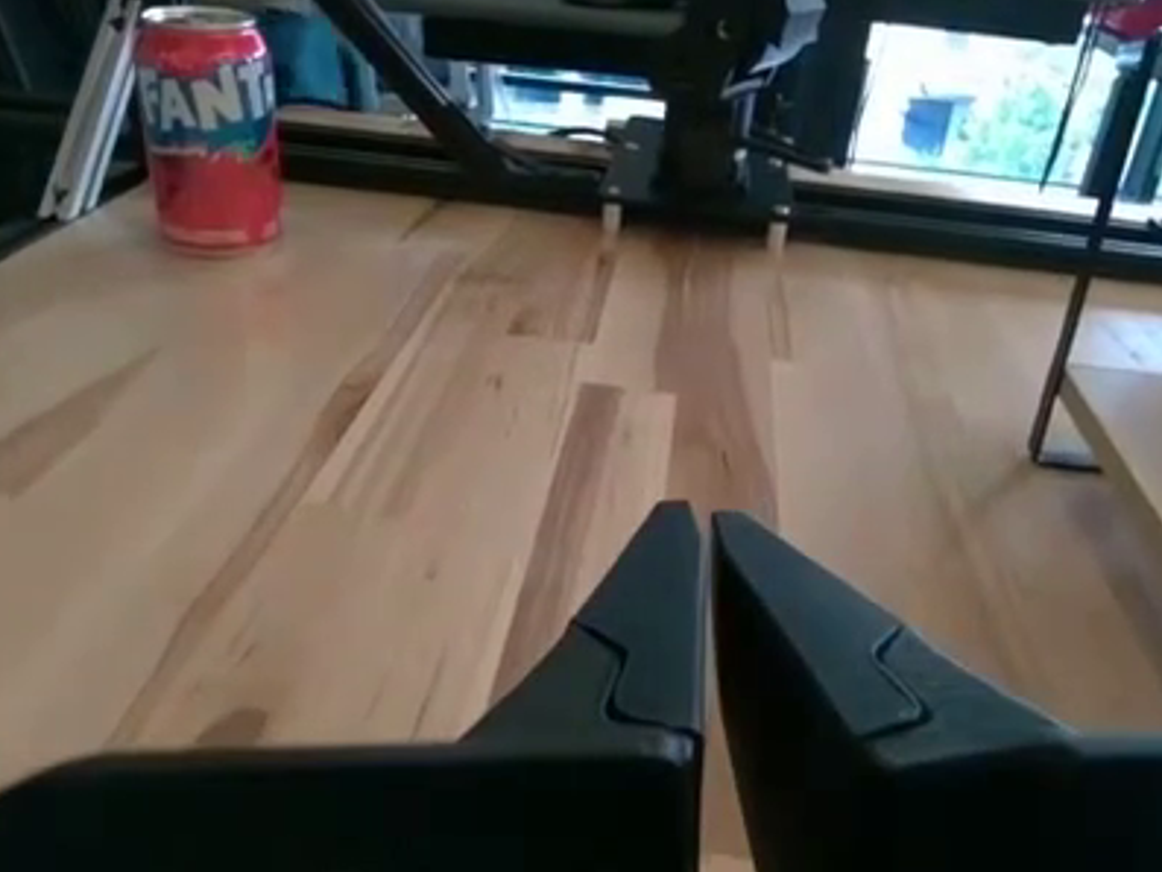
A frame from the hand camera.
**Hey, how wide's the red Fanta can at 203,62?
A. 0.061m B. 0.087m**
A

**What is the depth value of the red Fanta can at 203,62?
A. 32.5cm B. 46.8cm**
B

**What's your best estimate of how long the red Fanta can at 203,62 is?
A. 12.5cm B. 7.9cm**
A

